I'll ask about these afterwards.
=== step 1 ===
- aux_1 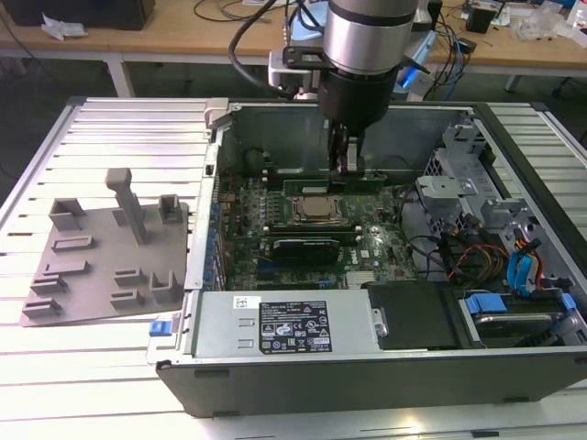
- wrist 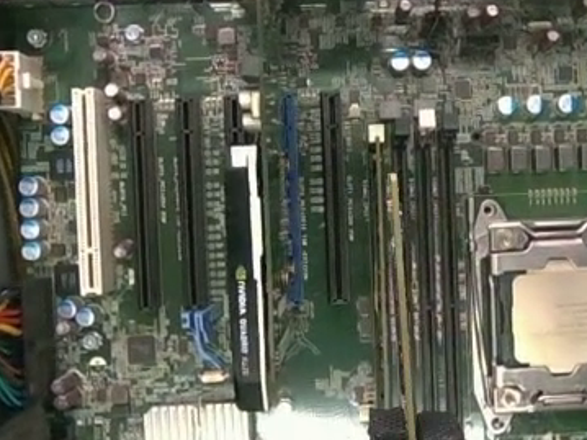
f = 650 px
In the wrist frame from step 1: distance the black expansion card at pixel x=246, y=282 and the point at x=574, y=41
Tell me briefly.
178 mm or so.
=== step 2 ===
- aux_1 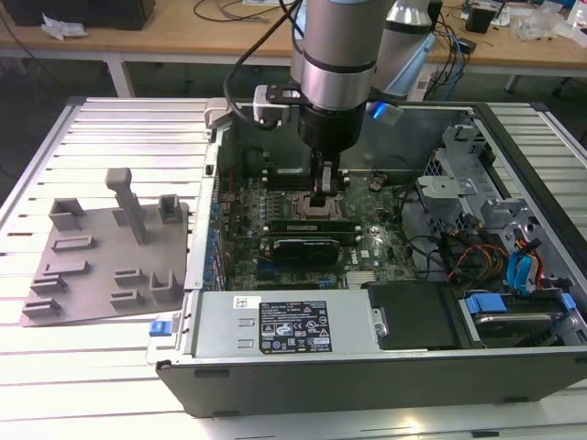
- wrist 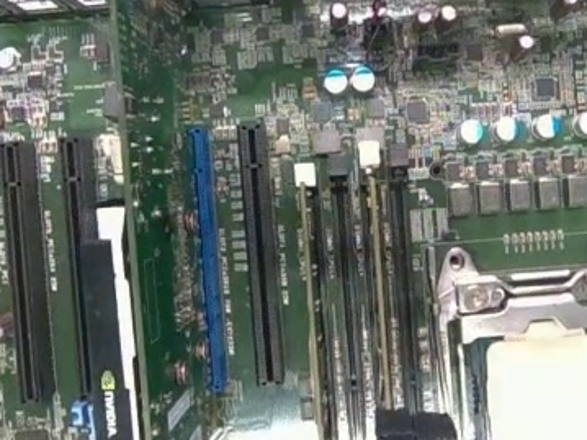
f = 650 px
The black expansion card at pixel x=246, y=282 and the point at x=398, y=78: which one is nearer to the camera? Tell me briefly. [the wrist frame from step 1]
The black expansion card at pixel x=246, y=282 is nearer the lens.
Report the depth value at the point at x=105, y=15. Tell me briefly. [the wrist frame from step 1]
287 mm or so.
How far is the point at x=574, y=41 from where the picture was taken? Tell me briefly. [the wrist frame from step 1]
Roughly 270 mm from the viewpoint.
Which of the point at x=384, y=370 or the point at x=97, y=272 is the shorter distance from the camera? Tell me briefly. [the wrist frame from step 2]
The point at x=97, y=272 is nearer the lens.
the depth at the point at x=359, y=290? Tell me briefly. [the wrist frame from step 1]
The camera is 284 mm from the point at x=359, y=290.
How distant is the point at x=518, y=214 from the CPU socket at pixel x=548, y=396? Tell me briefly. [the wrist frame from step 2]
It's about 64 mm.
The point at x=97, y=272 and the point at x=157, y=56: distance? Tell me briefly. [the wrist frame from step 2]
Close to 63 mm.
